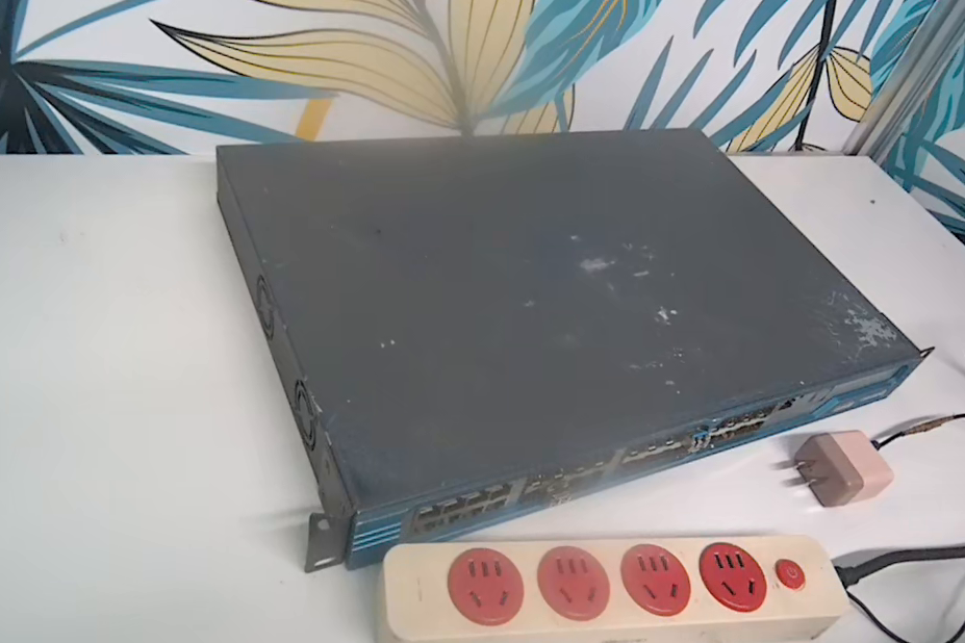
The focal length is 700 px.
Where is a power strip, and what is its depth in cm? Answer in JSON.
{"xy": [513, 598], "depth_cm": 33.0}
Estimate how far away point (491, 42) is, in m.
0.589
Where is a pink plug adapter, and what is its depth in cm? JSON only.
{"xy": [846, 472], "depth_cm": 44.5}
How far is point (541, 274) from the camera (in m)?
0.469
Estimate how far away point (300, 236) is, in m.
0.432
